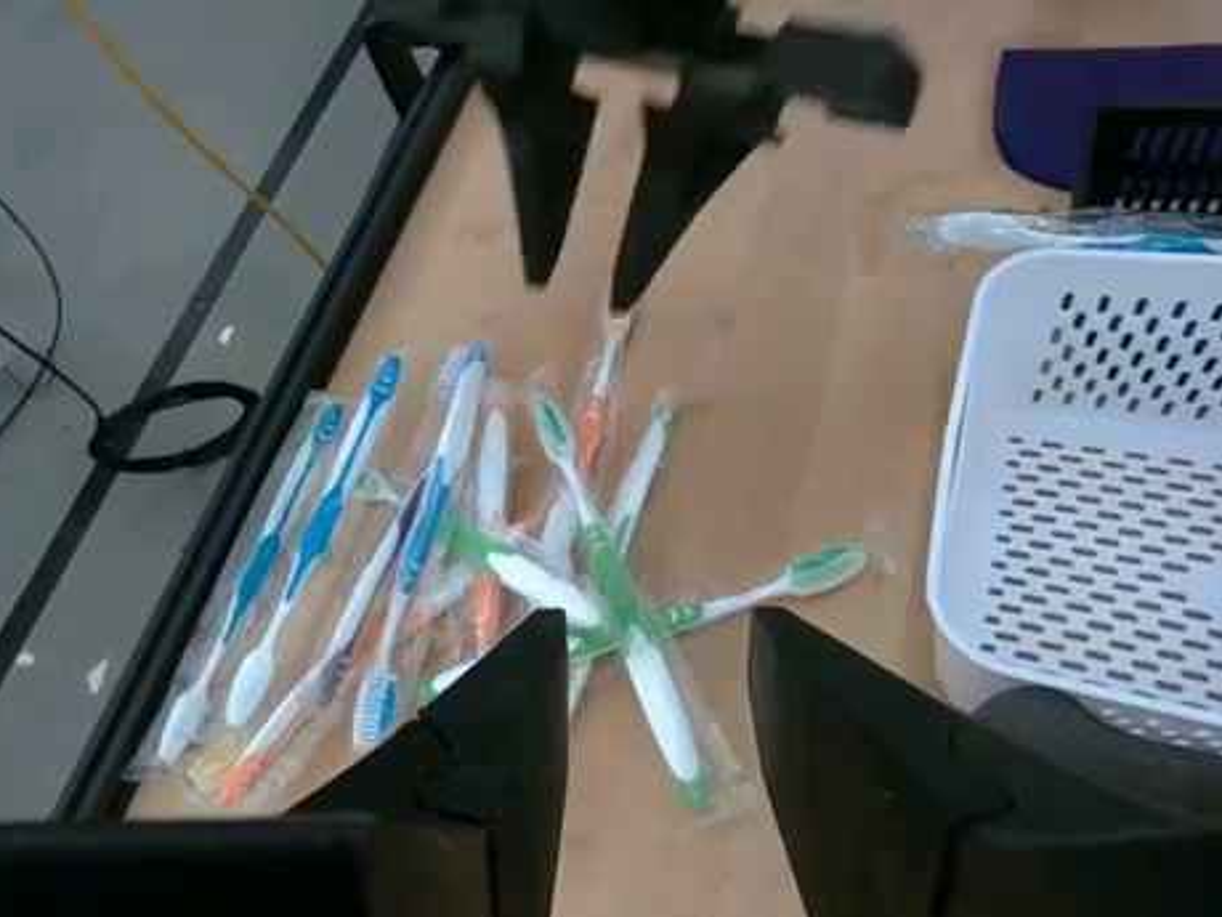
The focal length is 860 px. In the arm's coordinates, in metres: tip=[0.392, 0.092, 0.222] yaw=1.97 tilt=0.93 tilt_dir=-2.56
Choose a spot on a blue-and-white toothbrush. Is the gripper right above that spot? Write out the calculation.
Blue-and-white toothbrush: pixel (468, 362)
Where the gripper would land: (763, 880)
Offset right in the image ≈ -0.107 m
Offset up in the image ≈ 0.222 m
Image right, in the arm's axes = (cos(yaw), sin(yaw)) = (cos(1.97), sin(1.97)) = (-0.389, 0.921)
Image up, in the arm's axes = (-sin(yaw), cos(yaw)) = (-0.921, -0.389)
Move = offset right * image right + offset up * image up = -0.107 * (-0.389, 0.921) + 0.222 * (-0.921, -0.389) = (-0.163, -0.185) m
Goal = tip + move = (0.392, 0.092) + (-0.163, -0.185) = (0.229, -0.093) m
Length of the move = sqrt((-0.163)^2 + (-0.185)^2) = 0.247 m
Lined up (within 0.02 m)? 0.247 >= 0.02, so no
